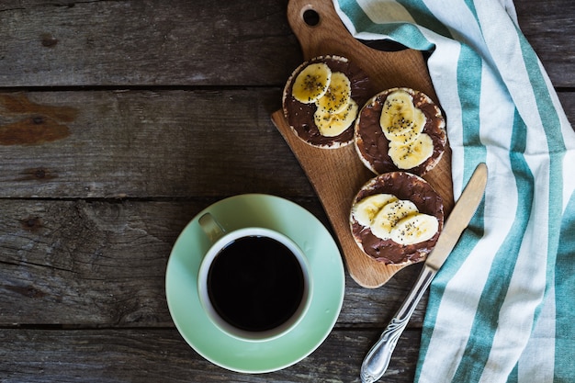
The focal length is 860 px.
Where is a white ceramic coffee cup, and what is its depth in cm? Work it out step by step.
Location: (215, 251)
Opposite edges: (202, 216), (287, 331)
Size in the image = √((287 − 202)² + (331 − 216)²) = 143 px
Actual size ≈ 11.7 cm
Depth = focal length × actual size / size in the image = 860 × 11.7 / 143 = 70.4 cm
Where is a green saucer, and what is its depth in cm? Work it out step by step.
Location: (320, 276)
Opposite edges: (189, 343), (323, 227)
Size in the image = √((323 − 189)² + (343 − 227)²) = 177 px
Actual size ≈ 15.3 cm
Depth = focal length × actual size / size in the image = 860 × 15.3 / 177 = 74.3 cm
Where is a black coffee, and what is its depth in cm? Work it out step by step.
Location: (255, 283)
Opposite edges: (209, 268), (301, 298)
Size in the image = √((301 − 209)² + (298 − 268)²) = 97 px
Actual size ≈ 8.1 cm
Depth = focal length × actual size / size in the image = 860 × 8.1 / 97 = 71.8 cm
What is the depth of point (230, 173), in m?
0.78
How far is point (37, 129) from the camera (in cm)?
78.5
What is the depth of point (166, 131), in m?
0.79
